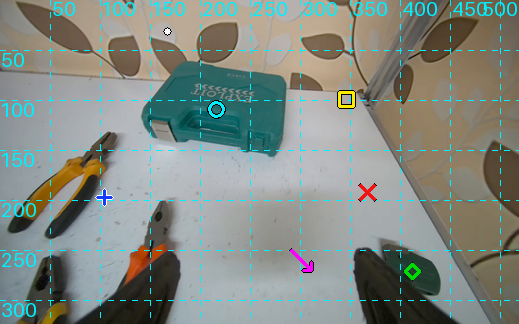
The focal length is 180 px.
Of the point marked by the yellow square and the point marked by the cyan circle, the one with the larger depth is the point marked by the yellow square.
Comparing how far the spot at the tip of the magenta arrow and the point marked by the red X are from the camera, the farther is the point marked by the red X.
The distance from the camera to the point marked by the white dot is sixteen inches.
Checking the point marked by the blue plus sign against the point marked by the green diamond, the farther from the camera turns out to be the point marked by the blue plus sign.
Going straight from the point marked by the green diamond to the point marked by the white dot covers twenty-four inches.
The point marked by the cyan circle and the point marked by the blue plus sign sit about eight inches from each other.
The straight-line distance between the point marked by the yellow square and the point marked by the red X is ten inches.
